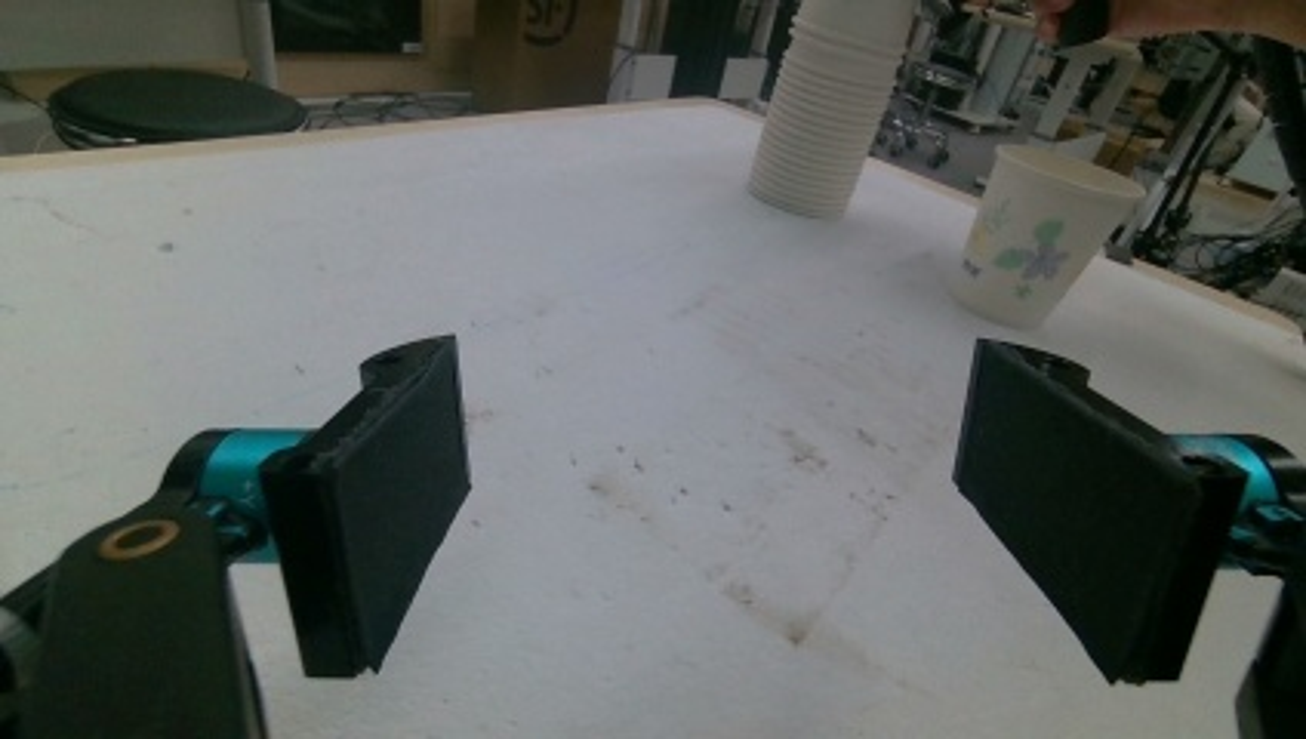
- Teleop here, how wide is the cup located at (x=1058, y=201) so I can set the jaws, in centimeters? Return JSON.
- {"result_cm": 6.0}
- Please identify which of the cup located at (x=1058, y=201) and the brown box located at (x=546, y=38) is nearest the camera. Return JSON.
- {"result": "cup"}
